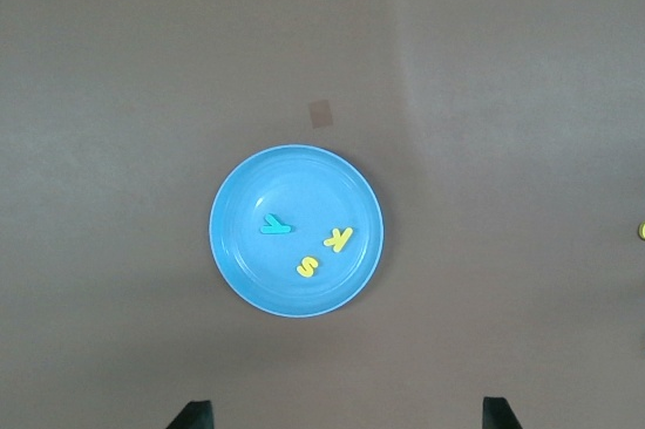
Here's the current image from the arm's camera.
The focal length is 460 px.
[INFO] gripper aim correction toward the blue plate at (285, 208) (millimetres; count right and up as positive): -100, 62
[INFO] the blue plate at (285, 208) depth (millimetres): 533
